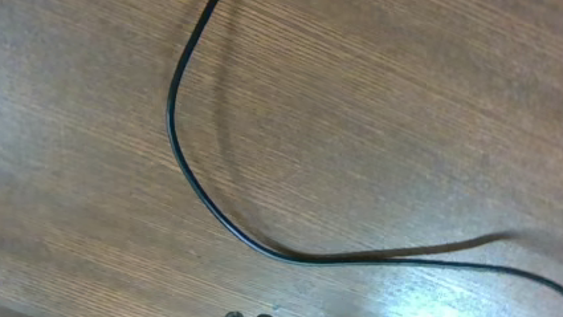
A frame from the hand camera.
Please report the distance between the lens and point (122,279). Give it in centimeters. ~26.7 centimeters
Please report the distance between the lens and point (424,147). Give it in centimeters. ~26.7 centimeters
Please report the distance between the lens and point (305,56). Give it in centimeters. ~25.4 centimeters
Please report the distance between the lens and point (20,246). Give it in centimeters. ~25.9 centimeters
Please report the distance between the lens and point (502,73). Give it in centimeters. ~26.4 centimeters
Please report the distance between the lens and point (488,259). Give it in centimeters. ~28.2 centimeters
